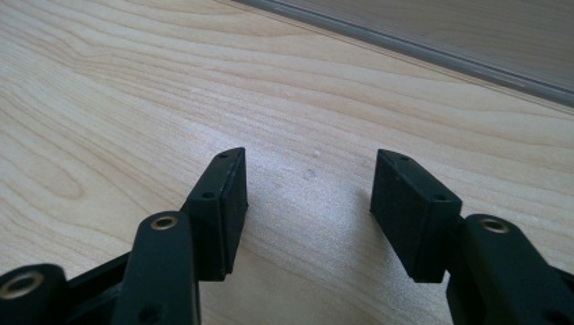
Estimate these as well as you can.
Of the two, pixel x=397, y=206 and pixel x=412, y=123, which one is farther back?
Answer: The more distant is pixel x=412, y=123.
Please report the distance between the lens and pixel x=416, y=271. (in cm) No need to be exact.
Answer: 7 centimetres.
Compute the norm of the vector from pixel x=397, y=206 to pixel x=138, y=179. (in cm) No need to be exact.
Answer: About 10 centimetres, straight-line.
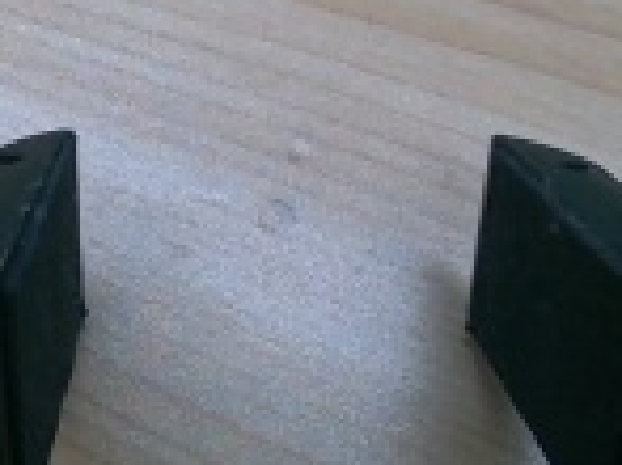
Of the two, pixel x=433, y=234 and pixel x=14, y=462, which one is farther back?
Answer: The more distant is pixel x=433, y=234.
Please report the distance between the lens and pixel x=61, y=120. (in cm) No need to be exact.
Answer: 12 centimetres.
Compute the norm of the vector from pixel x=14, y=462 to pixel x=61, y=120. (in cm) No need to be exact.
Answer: About 6 centimetres, straight-line.
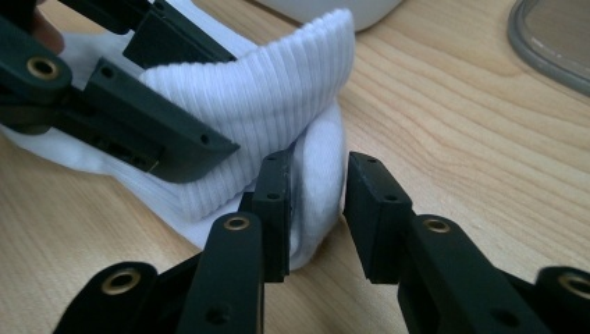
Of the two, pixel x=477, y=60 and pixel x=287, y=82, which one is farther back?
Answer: The more distant is pixel x=477, y=60.
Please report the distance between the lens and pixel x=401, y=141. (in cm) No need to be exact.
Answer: 13 centimetres.
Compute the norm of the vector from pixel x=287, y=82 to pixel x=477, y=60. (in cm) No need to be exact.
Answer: About 12 centimetres, straight-line.
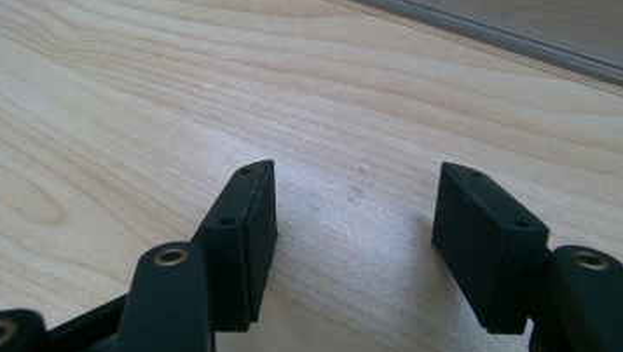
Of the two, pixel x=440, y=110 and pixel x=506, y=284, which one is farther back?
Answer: The more distant is pixel x=440, y=110.
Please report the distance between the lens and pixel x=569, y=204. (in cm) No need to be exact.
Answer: 11 centimetres.
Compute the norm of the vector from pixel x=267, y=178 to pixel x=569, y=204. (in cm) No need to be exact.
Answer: About 9 centimetres, straight-line.
